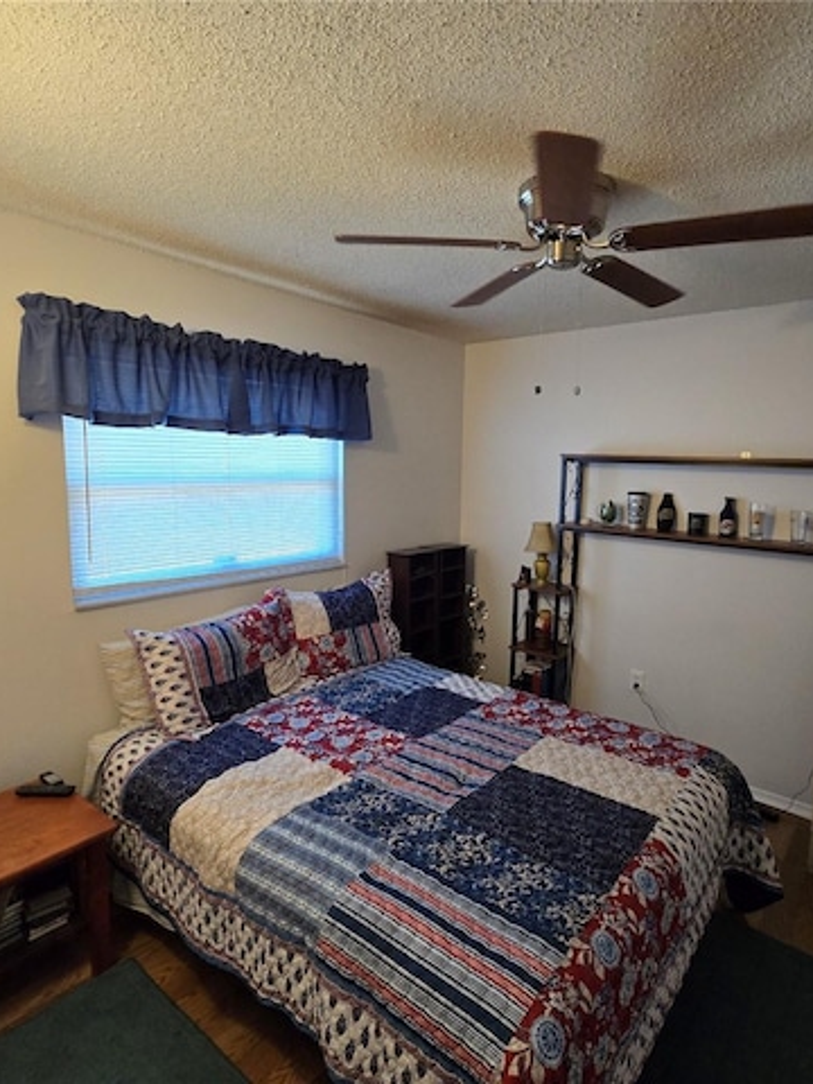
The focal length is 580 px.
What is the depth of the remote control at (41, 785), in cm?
204.7
